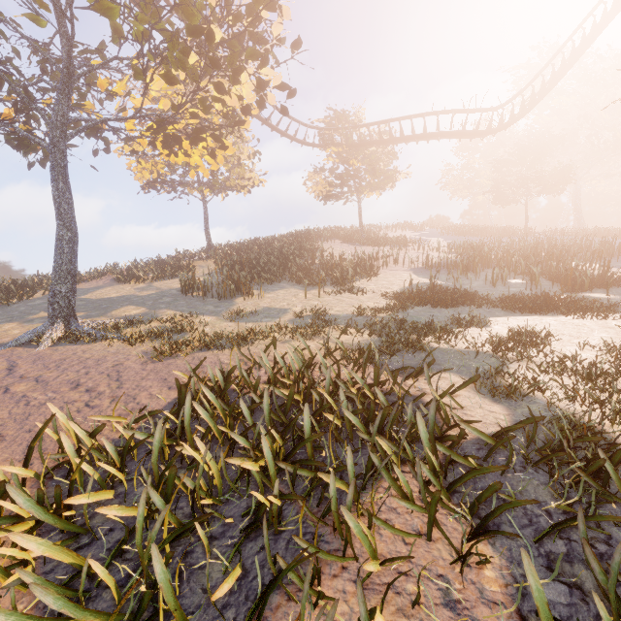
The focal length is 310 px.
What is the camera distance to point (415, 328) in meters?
9.48

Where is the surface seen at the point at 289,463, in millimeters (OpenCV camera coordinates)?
(-251, 1835, 3729)

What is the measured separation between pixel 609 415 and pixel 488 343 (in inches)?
132

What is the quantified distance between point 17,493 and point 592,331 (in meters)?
12.2

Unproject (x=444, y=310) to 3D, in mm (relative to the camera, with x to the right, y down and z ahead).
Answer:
(5018, 18, 11594)

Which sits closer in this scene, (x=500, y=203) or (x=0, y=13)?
(x=0, y=13)

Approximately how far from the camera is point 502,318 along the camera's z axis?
10359 mm

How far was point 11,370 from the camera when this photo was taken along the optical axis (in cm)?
765

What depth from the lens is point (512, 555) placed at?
2.73m

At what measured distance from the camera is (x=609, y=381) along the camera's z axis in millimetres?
5586

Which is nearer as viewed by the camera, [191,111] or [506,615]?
[506,615]

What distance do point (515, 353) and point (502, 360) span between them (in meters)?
0.67

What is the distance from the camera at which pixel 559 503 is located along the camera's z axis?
3.15 m

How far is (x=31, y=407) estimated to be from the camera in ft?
18.7

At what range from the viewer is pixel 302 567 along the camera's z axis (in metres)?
2.68

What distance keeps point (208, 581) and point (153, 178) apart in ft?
89.5

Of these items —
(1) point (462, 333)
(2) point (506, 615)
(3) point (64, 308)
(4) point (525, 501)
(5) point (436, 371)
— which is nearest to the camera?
(2) point (506, 615)

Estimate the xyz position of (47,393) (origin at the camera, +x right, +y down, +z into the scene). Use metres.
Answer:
(-5.32, 1.67, 6.27)

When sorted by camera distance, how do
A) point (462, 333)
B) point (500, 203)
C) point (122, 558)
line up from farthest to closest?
point (500, 203) → point (462, 333) → point (122, 558)

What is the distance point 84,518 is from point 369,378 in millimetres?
4921

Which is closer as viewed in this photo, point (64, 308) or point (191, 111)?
point (64, 308)

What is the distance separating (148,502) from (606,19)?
3471 centimetres

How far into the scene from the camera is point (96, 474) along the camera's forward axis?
332cm
